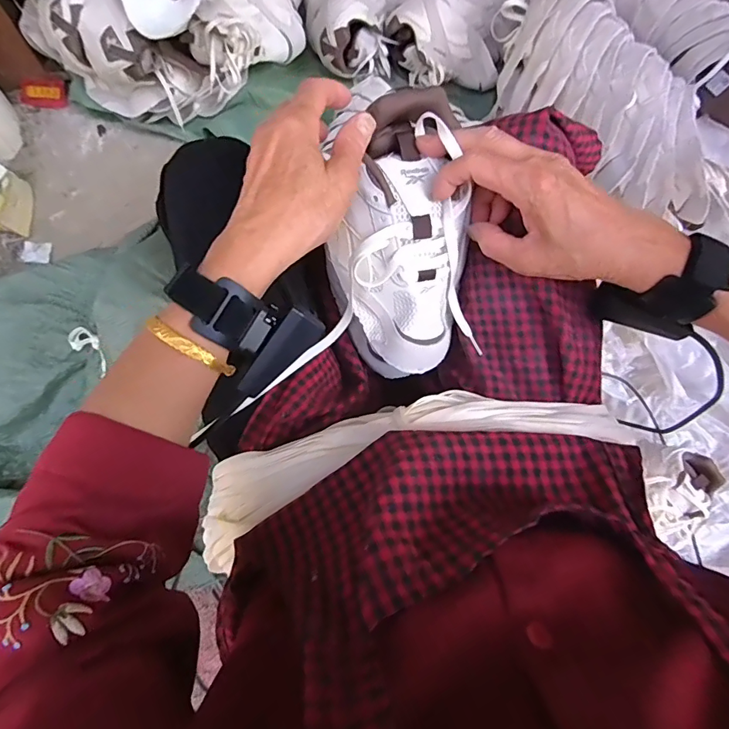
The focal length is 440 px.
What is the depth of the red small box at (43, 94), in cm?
88.6
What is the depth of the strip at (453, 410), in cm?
36.0
